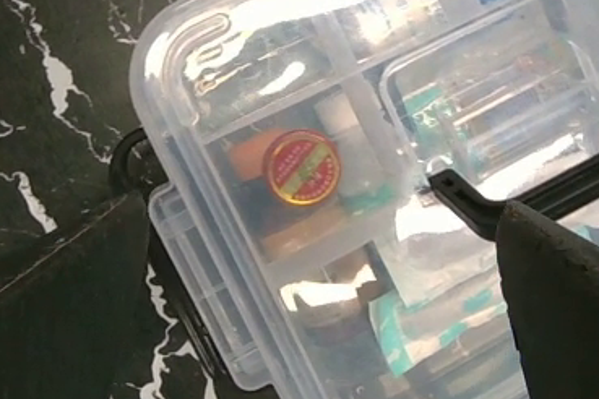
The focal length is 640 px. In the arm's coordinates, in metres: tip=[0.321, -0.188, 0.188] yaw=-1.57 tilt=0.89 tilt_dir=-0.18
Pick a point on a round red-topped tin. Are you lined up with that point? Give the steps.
Round red-topped tin: pixel (300, 164)
Going straight down, the gripper lands at: (289, 196)
Offset right in the picture ≈ 0.004 m
Offset up in the picture ≈ 0.009 m
Picture right, in the arm's axes = (cos(yaw), sin(yaw)) = (cos(-1.57), sin(-1.57)) = (0.001, -1.000)
Picture up, in the arm's axes = (-sin(yaw), cos(yaw)) = (1.000, 0.001)
Move = offset right × picture right + offset up × picture up = 0.004 × (0.001, -1.000) + 0.009 × (1.000, 0.001) = (0.009, -0.004) m
Goal = tip + move = (0.321, -0.188) + (0.009, -0.004) = (0.330, -0.192) m
Length of the move = √(0.009² + (-0.004)²) = 0.010 m
Lined up (within 0.02 m)? 0.010 < 0.02, so yes
